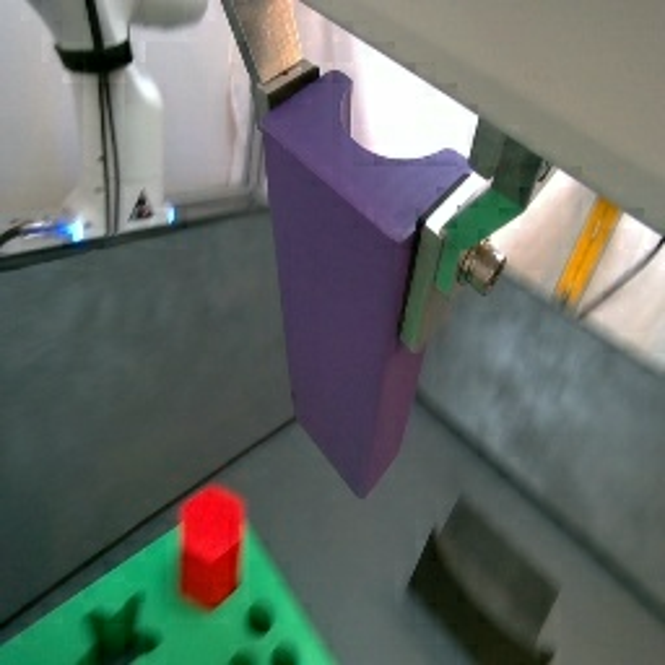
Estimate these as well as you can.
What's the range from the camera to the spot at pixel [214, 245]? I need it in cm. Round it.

It's roughly 49 centimeters from the lens.

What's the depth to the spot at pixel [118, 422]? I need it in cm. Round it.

It's roughly 39 centimeters from the lens.

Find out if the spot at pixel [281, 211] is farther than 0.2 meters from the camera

No

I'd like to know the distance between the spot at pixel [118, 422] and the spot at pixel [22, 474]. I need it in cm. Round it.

Close to 8 centimeters.

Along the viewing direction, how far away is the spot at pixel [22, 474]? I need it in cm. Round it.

About 34 centimeters.

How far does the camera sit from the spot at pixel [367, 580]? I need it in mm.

421 millimeters.

